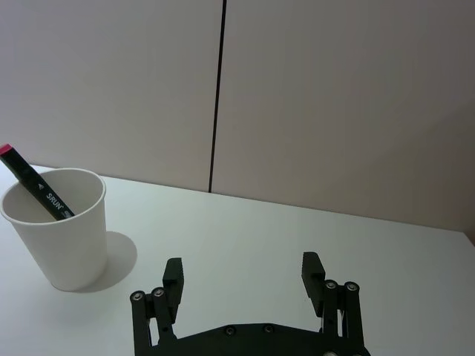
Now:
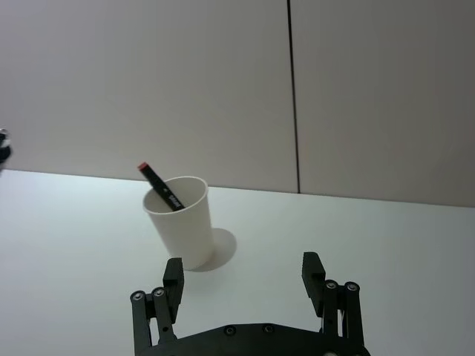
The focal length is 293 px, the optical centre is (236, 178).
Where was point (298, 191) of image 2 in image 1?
[209, 190]
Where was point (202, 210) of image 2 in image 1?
[97, 216]
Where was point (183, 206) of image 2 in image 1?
[69, 210]
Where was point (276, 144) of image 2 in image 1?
[189, 136]
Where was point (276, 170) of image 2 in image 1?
[186, 164]
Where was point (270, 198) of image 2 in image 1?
[177, 195]
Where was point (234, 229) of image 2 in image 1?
[134, 233]
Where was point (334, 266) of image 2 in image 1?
[249, 276]
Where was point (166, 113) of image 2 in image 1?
[45, 77]
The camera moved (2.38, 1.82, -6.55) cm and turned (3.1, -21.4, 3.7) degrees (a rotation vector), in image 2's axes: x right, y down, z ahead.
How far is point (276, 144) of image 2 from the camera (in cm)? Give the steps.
Same point in image 1: (189, 136)
Lens distortion: small
Without the rotation = (189, 136) rotated by (-3.1, 21.4, -3.7) degrees = (298, 151)
Shift in x = 298 - 276 = 22 px
Pixels from centre = 298 - 236 = 62 px
Depth = (focal length * move right - pixels from centre * move ahead) / shift = (293 * 2.38 - 62 * (-6.55)) / 22 = (697.34 - (-406.1)) / 22 = 1103.44 / 22 = 50.2 cm
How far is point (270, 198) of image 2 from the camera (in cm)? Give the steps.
Same point in image 1: (177, 195)
Lens distortion: small
Without the rotation = (177, 195) rotated by (-3.1, 21.4, -3.7) degrees = (289, 211)
Shift in x = 289 - 270 = 19 px
Pixels from centre = 289 - 236 = 53 px
Depth = (focal length * move right - pixels from centre * move ahead) / shift = (293 * 2.38 - 53 * (-6.55)) / 19 = (697.34 - (-347.15)) / 19 = 1044.49 / 19 = 55.0 cm
